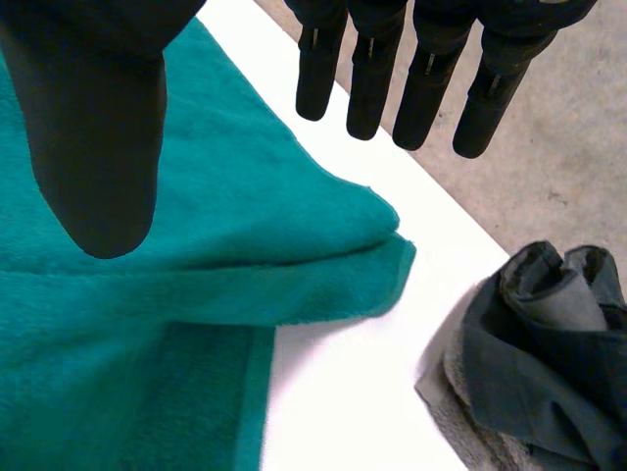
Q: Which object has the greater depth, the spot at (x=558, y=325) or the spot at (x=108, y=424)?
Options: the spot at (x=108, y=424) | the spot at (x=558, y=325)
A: the spot at (x=558, y=325)
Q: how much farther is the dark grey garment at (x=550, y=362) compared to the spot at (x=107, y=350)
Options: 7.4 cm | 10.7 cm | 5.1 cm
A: 5.1 cm
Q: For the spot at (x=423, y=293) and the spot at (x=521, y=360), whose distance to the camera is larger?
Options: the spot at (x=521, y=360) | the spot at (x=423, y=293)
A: the spot at (x=423, y=293)
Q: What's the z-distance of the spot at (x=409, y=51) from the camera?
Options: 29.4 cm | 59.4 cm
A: 59.4 cm
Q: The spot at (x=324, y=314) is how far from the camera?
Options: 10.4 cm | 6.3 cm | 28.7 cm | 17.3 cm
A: 28.7 cm
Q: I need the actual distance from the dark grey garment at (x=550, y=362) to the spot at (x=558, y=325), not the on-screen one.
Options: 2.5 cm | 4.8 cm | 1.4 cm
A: 2.5 cm
